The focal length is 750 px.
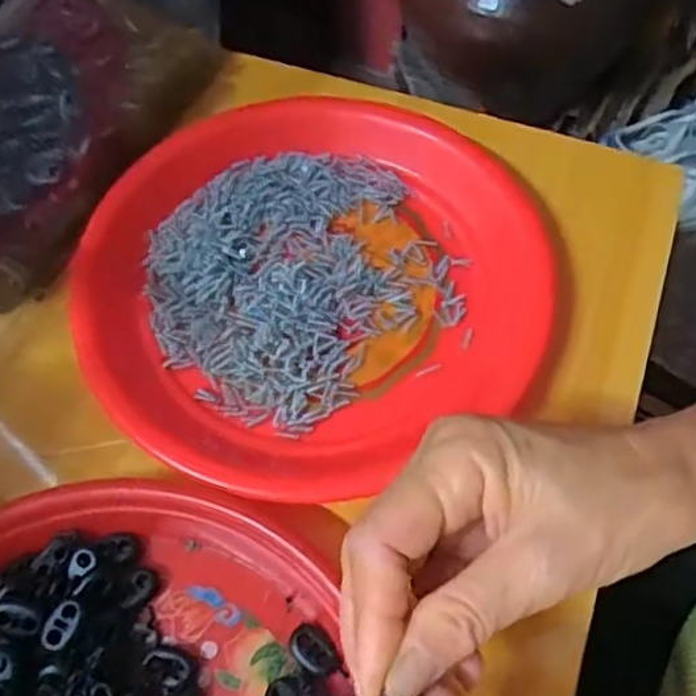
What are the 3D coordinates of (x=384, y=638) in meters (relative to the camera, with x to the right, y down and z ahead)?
(0.010, 0.084, 0.213)

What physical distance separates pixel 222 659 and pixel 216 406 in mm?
114

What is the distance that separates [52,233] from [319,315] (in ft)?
0.477

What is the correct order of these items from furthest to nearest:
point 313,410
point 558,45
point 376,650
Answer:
point 558,45 > point 313,410 > point 376,650

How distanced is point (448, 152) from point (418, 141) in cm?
1.8

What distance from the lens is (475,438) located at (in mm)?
228

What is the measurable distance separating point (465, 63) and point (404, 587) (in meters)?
0.855

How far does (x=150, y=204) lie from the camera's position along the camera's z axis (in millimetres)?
397

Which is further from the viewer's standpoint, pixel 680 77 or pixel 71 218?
pixel 680 77

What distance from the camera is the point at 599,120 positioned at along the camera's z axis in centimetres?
94.6

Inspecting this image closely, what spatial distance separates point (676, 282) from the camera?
2.968 ft

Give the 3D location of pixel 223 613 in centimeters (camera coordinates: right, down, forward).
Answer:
(-5.2, 11.1, 31.0)

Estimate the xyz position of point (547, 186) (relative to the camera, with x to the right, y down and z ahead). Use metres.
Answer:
(0.125, -0.101, 0.466)

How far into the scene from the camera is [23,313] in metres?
0.387

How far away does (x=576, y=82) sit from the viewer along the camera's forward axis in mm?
1007

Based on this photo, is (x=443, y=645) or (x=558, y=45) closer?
(x=443, y=645)

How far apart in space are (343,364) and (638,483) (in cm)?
16.8

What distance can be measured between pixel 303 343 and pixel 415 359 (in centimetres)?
5.5

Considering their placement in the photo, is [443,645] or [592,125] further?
[592,125]

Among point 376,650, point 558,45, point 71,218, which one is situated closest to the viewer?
point 376,650

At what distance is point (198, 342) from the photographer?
14.54 inches

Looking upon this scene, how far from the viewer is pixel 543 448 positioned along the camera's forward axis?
0.226 metres

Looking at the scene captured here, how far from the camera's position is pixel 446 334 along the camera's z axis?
1.226 ft
